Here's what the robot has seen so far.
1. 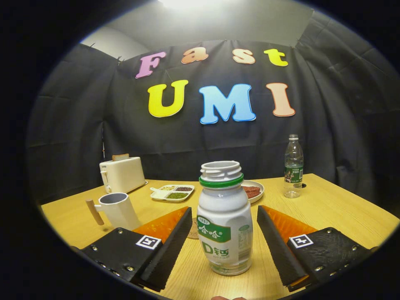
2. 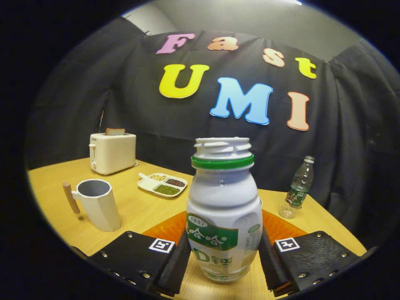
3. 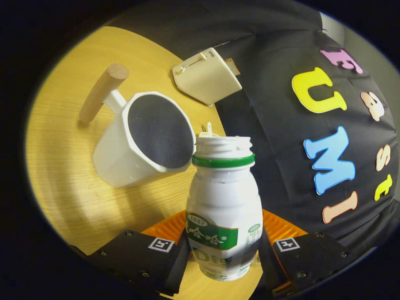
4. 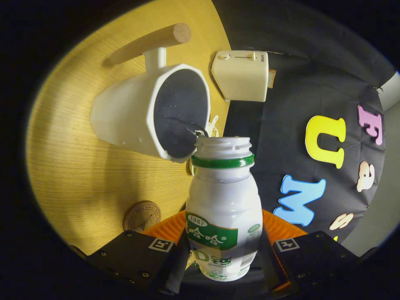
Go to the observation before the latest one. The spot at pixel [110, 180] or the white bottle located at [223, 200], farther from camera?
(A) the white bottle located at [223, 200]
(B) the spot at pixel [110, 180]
B
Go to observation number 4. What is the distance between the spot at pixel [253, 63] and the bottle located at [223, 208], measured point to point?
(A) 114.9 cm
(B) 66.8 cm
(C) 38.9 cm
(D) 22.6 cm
C
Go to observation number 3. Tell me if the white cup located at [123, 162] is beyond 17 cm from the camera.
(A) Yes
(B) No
B
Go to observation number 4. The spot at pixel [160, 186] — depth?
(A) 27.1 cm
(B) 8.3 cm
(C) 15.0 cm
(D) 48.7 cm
A
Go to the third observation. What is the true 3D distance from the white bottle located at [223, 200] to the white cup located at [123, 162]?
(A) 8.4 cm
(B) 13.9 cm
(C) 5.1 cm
A
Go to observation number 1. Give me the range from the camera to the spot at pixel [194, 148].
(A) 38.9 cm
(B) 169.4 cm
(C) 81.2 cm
C
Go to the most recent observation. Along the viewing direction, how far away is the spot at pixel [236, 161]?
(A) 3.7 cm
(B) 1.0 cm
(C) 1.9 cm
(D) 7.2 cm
D
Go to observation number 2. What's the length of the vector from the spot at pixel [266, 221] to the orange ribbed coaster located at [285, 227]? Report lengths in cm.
2.0 cm
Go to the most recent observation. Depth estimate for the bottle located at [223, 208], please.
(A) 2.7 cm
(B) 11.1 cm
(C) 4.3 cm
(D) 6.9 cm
D
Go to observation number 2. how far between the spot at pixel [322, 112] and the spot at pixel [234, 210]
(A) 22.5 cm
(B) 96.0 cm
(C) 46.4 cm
B
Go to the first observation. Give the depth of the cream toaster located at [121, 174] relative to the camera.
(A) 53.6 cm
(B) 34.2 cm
A
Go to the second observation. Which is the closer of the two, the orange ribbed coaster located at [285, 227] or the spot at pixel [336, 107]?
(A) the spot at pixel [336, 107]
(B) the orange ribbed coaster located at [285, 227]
B
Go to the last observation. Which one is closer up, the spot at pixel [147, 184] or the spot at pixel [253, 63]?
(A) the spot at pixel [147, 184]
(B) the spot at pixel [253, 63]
A
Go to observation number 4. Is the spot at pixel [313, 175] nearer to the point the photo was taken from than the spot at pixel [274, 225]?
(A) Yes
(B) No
B
